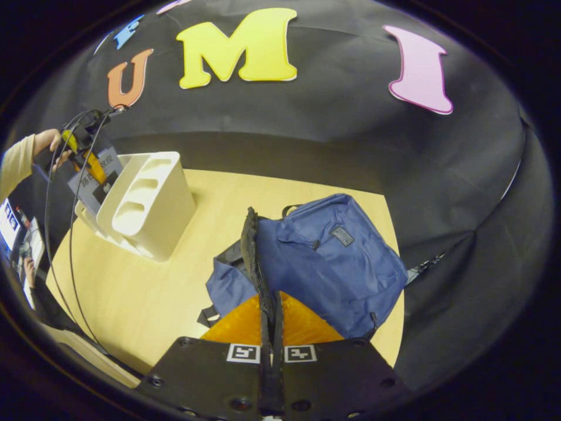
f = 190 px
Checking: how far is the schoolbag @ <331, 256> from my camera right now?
I'd estimate 13.4 in.
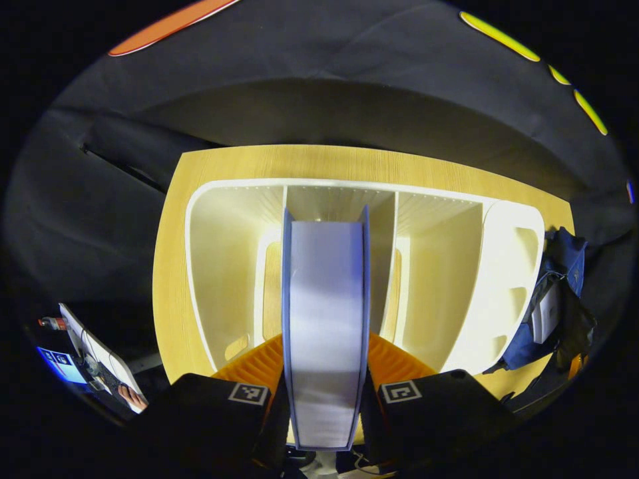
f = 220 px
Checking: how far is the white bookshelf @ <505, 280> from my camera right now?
I'd estimate 5.5 in.
